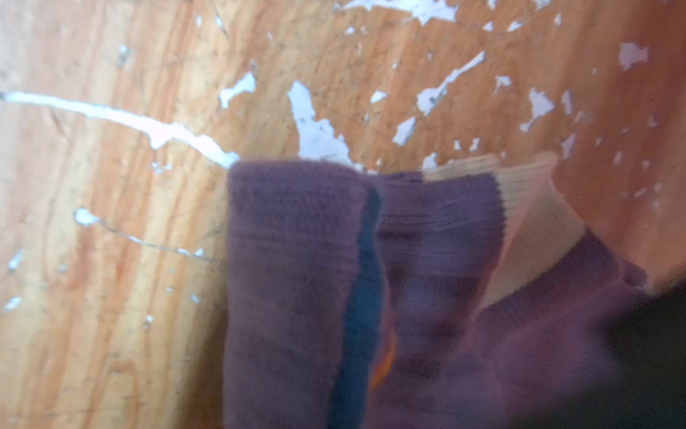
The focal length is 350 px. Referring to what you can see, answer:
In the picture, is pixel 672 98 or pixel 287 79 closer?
pixel 287 79

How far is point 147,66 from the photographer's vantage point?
71 mm

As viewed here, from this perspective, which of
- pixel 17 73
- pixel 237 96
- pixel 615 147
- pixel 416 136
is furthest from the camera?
pixel 615 147

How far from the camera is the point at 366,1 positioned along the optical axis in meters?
0.098

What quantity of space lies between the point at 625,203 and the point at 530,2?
4.05 inches

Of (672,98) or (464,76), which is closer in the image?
(464,76)

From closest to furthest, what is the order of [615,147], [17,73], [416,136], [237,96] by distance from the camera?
[17,73], [237,96], [416,136], [615,147]

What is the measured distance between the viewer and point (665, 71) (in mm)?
181

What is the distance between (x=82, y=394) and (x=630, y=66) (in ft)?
0.716

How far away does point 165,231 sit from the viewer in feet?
0.256

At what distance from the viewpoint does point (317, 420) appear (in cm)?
6.4

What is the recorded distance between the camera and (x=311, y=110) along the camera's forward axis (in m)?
0.094

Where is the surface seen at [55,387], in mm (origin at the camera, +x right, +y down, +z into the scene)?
(-67, 38, 69)

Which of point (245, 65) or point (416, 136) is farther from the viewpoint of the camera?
point (416, 136)

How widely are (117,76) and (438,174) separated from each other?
0.312 ft

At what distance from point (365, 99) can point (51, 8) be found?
0.076 metres

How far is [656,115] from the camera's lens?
0.604ft

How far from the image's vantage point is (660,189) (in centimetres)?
19.9

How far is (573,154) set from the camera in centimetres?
15.8

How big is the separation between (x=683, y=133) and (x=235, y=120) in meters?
0.214

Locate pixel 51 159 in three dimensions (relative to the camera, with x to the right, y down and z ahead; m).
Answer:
(-0.061, -0.011, 0.063)

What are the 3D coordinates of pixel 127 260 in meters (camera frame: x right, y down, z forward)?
(-0.051, 0.010, 0.074)

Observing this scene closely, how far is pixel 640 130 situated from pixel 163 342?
205 millimetres
